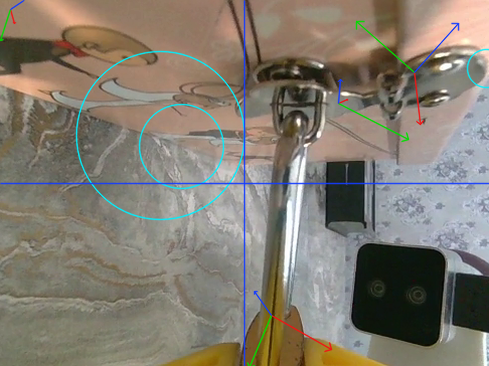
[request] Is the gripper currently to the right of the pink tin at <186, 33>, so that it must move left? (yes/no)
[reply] yes
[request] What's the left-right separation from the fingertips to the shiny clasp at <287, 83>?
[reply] right: 0.3 cm
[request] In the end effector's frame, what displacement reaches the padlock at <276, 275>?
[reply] right: 0.2 cm, up: 3.3 cm and back: 1.2 cm
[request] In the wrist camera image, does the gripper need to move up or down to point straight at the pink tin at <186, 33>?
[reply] up
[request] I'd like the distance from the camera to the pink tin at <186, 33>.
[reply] 5.3 cm
